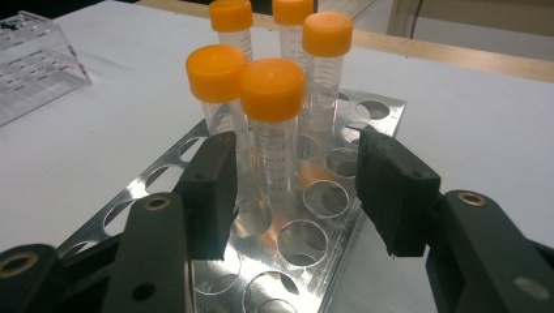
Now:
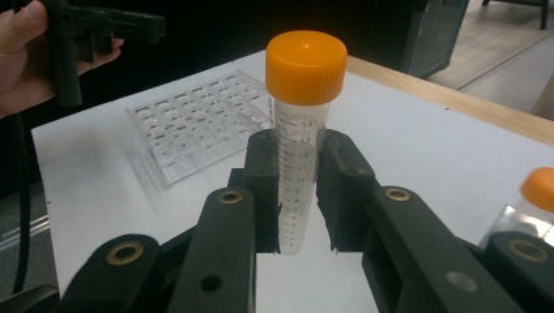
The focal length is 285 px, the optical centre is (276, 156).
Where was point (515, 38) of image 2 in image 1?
out of view
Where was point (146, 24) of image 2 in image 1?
out of view
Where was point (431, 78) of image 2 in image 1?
hidden
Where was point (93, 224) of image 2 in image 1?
out of view
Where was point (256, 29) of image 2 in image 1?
out of view
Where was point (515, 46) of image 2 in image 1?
out of view
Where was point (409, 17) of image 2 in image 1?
out of view
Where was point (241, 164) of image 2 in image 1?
[48, 116]
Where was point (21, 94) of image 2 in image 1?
out of view
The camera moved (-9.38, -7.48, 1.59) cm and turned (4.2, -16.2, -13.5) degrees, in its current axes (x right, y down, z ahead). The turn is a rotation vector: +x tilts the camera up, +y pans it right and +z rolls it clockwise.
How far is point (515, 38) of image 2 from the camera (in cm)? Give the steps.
In image 1: out of view, so can't triangulate
Depth: about 247.6 cm
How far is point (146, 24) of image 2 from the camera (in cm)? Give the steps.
In image 1: out of view, so can't triangulate
Depth: about 26.9 cm
